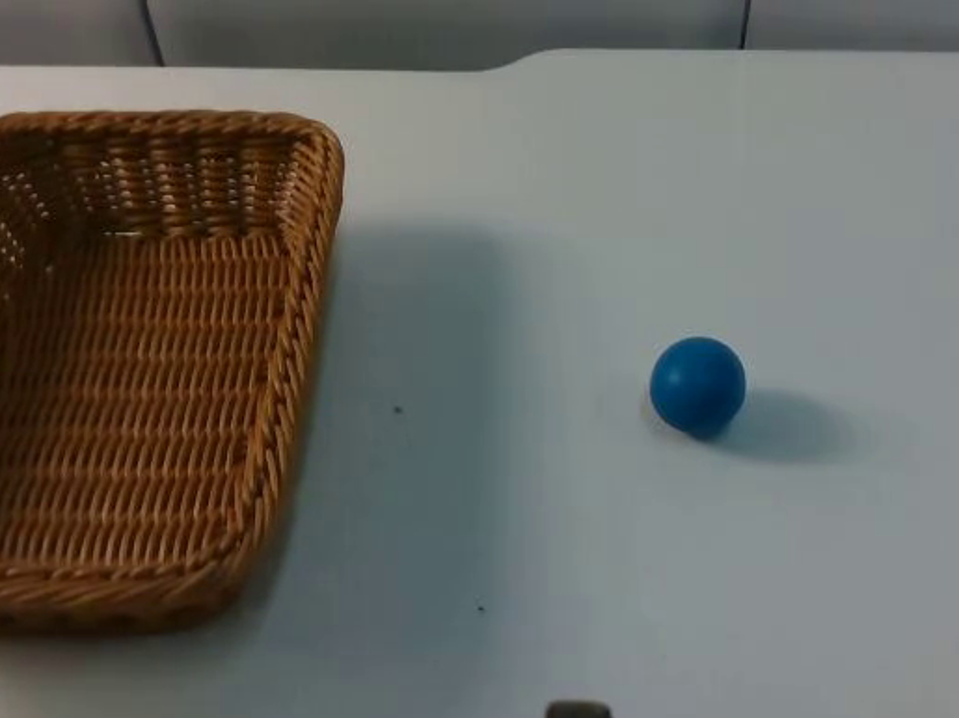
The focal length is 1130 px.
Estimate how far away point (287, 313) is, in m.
0.511
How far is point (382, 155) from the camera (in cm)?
67.6
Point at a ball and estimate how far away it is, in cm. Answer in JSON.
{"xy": [695, 385], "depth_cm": 49.6}
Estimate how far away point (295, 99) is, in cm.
71.8
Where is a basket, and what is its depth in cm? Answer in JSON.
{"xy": [110, 354], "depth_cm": 55.2}
